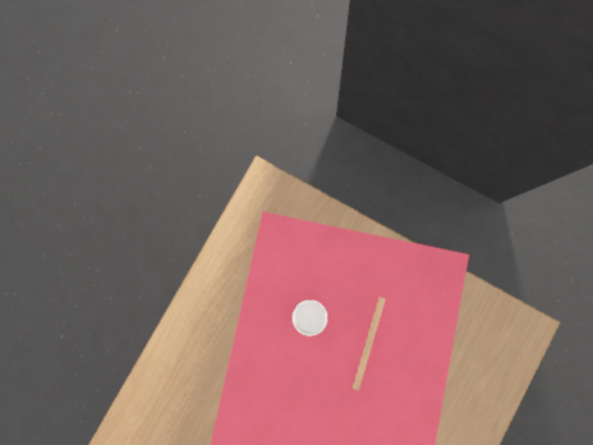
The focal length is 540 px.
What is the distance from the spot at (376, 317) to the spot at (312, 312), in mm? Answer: Approximately 98 mm.
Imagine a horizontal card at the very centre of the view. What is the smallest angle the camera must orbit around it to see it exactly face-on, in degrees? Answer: Approximately 6 degrees.
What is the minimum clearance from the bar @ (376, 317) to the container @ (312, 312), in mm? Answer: Approximately 68 mm.
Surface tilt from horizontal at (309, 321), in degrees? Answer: Approximately 0 degrees.
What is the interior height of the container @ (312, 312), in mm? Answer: Approximately 18 mm.
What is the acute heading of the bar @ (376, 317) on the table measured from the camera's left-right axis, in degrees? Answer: Approximately 73 degrees.
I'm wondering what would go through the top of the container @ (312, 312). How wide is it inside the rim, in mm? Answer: Approximately 49 mm.
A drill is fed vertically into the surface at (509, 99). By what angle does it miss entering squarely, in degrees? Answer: Approximately 90 degrees.
